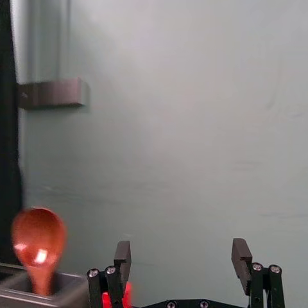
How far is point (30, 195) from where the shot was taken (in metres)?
0.960

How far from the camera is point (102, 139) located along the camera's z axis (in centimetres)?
86.1

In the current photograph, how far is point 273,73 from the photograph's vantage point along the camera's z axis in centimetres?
68.7

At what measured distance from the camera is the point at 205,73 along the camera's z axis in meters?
0.751

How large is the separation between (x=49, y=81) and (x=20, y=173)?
357 mm

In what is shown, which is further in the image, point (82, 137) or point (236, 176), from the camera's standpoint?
point (82, 137)

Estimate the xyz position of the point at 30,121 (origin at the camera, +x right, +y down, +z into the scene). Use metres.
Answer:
(-0.461, -0.121, 0.957)

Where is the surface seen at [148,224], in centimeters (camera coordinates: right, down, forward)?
(-1.7, 22.4, 80.5)

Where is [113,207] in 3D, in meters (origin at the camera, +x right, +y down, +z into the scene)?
(-0.133, 0.178, 0.845)

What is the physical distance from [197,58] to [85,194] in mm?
577

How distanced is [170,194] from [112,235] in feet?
0.815

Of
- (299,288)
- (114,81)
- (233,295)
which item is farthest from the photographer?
(114,81)

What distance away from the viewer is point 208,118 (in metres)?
0.747

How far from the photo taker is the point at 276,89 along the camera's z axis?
683mm

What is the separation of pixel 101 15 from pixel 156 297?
0.948 metres

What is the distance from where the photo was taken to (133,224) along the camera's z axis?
0.822 meters

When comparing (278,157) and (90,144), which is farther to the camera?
(90,144)

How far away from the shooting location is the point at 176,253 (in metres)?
0.775

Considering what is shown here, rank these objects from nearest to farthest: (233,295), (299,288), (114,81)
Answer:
(299,288)
(233,295)
(114,81)

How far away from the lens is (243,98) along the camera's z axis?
71.3cm

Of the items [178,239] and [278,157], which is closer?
[278,157]

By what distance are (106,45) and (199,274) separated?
0.795m

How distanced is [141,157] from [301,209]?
48.2cm
